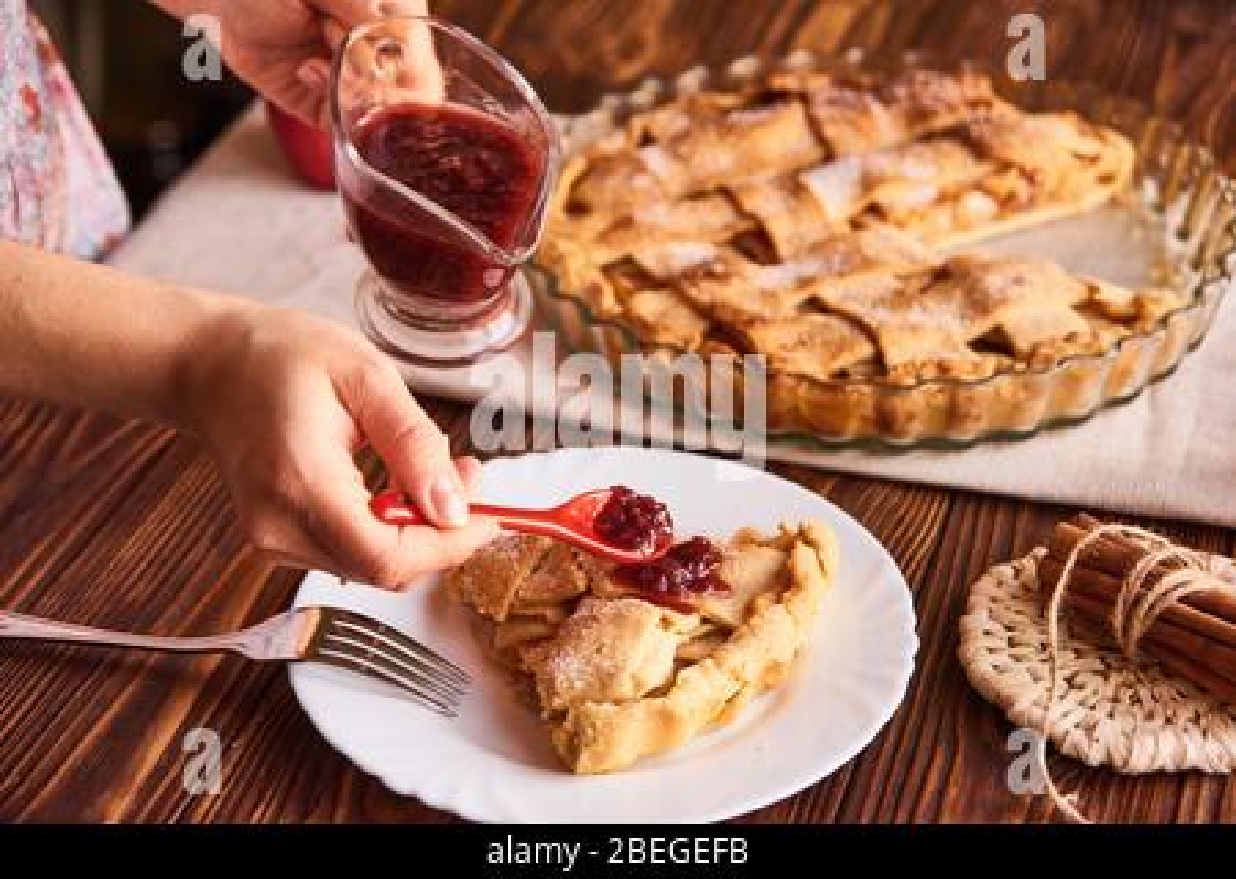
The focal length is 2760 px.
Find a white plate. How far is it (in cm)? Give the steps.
Pixel: (682, 778)
Edges: (314, 718), (913, 624)
Size in pixels = √((913 − 314)² + (718 − 624)²) = 606 px
Physical size ≈ 19.0 cm
Distance = focal length × physical size / size in pixels = 2760 × 19.0 / 606 = 86.5 cm
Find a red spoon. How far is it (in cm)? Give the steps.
Pixel: (545, 523)
Edges: (369, 504), (671, 539)
Size in pixels = √((671 − 369)² + (539 − 504)²) = 304 px
Physical size ≈ 9.7 cm
Distance = focal length × physical size / size in pixels = 2760 × 9.7 / 304 = 88.1 cm
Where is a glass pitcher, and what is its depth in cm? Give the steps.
Pixel: (440, 185)
Edges: (418, 17), (462, 363)
Size in pixels = √((462 − 418)² + (363 − 17)²) = 349 px
Physical size ≈ 12.5 cm
Distance = focal length × physical size / size in pixels = 2760 × 12.5 / 349 = 98.9 cm
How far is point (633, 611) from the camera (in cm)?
87.4
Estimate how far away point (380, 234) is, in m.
0.97
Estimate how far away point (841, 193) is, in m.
1.13
